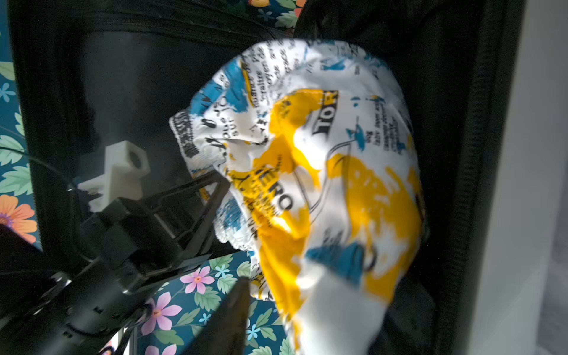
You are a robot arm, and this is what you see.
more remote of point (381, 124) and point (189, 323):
point (189, 323)
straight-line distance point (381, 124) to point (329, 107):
3 cm
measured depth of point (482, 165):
7 cm
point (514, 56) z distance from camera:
7 cm
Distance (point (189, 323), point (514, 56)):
63 cm
